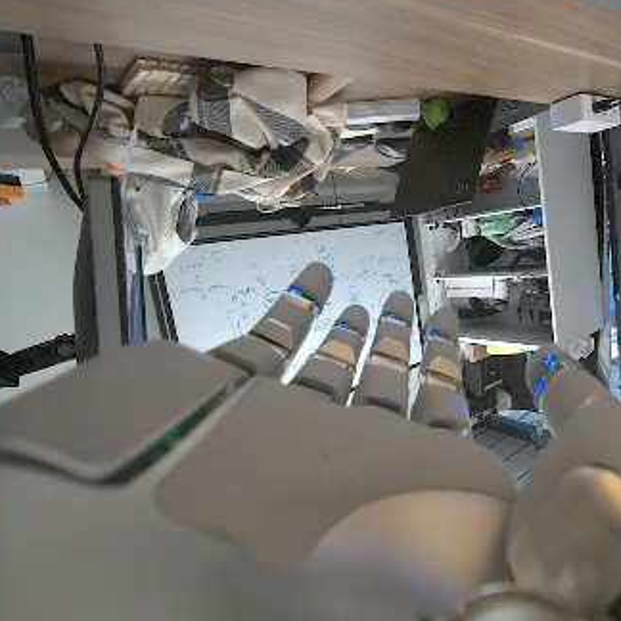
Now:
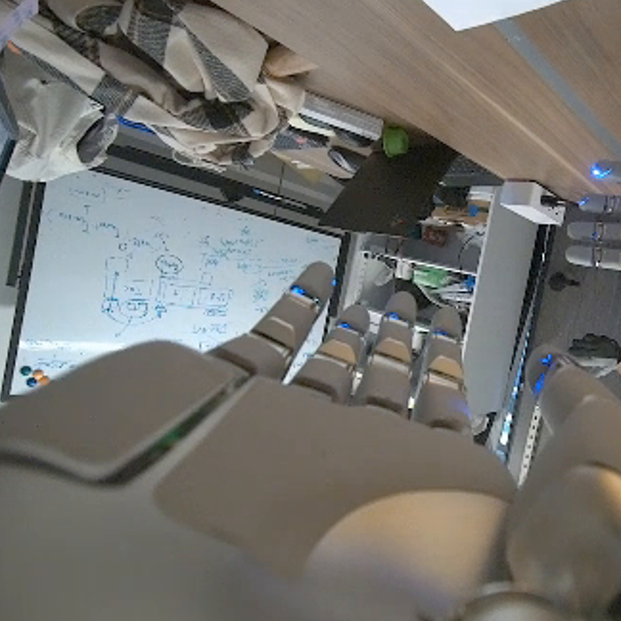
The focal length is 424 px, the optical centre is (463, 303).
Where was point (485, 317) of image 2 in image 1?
[561, 241]
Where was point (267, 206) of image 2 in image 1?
[332, 217]
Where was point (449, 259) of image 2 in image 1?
[509, 201]
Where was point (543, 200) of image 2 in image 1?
[595, 108]
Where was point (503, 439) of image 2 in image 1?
[614, 353]
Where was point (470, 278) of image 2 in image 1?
[536, 211]
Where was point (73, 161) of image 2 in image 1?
[177, 244]
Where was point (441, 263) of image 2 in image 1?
[503, 208]
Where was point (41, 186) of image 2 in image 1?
[161, 275]
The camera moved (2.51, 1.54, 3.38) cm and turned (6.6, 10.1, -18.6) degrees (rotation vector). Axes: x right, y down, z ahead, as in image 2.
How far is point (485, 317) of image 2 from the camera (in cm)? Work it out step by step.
In image 1: (561, 241)
Lens distortion: small
Without the rotation = (561, 241) rotated by (-6.6, -10.1, 18.6) degrees = (492, 312)
Disparity in x = 492 - 485 = 7 px, too small to triangulate
Depth ≈ 190.7 cm
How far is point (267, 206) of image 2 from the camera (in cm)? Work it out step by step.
In image 1: (332, 217)
Lens distortion: small, but non-square pixels can throw off triangulation
Depth ≈ 190.2 cm
